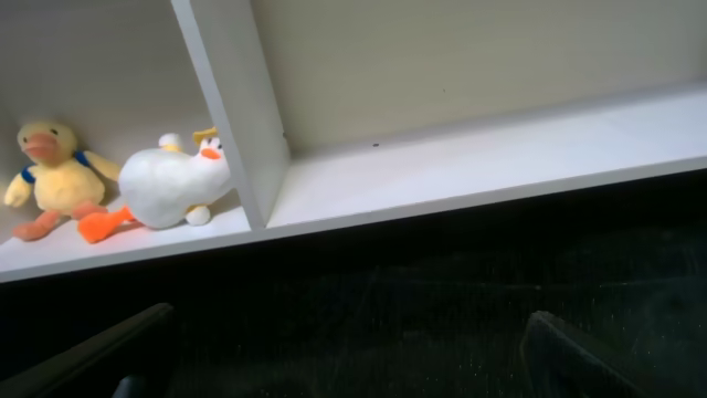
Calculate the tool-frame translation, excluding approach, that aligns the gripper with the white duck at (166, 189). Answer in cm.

16.8 cm to the left / 6.7 cm down

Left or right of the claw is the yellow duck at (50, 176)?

left

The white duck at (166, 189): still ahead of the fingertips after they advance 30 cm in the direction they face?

no

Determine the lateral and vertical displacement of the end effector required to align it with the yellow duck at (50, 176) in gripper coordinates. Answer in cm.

33.4 cm to the left / 8.6 cm down

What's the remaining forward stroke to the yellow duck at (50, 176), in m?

0.278 m

